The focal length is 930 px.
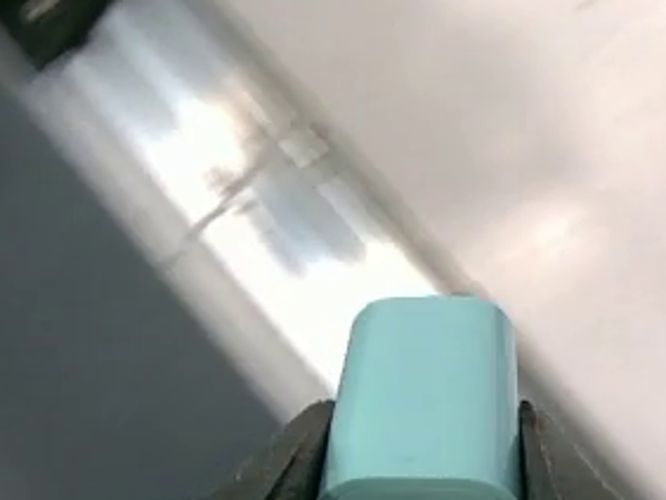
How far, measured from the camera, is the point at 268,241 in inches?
16.25

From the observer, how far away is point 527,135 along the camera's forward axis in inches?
13.95

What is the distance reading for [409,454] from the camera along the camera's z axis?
0.383 feet

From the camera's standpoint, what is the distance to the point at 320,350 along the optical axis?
404 mm

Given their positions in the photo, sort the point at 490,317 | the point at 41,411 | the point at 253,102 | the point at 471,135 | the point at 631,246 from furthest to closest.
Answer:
the point at 41,411 → the point at 253,102 → the point at 471,135 → the point at 631,246 → the point at 490,317

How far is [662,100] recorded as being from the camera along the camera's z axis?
0.33 meters

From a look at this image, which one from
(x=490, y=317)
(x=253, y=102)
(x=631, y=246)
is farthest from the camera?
(x=253, y=102)

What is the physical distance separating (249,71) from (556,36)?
0.446 feet

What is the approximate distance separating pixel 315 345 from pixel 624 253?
0.14 m

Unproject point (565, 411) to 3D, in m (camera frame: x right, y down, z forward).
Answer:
(0.091, 0.064, 0.354)

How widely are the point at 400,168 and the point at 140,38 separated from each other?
14.1 centimetres

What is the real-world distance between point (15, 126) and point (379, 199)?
0.648 ft

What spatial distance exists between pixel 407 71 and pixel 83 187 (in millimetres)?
173

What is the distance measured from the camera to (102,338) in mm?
460

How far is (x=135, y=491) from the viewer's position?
45.7cm

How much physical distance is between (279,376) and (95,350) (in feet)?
0.34

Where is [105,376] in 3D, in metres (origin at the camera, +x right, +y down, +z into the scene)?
(-0.108, 0.061, 0.461)

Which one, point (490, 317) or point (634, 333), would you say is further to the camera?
point (634, 333)

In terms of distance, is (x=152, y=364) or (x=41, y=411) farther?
(x=41, y=411)

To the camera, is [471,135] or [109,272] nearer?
[471,135]

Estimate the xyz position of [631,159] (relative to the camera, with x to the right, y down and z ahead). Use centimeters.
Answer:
(11.1, -3.4, 33.5)

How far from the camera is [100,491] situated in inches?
18.41

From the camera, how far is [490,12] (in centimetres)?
35.9
